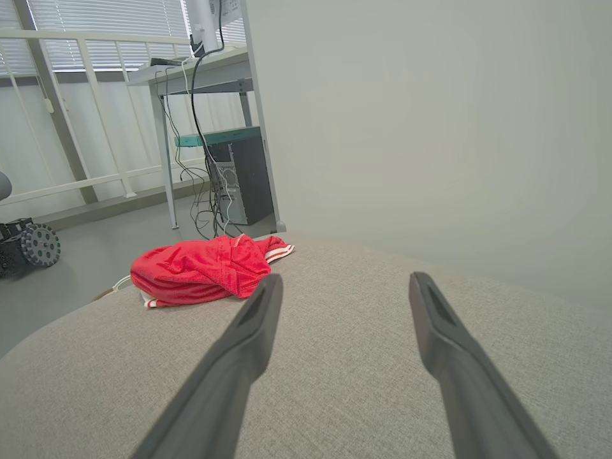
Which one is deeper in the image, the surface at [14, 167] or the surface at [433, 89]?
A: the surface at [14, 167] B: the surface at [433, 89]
A

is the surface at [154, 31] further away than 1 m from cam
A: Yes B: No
A

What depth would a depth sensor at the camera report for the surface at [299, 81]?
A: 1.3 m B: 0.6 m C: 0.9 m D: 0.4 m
C

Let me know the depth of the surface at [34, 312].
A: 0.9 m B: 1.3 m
B

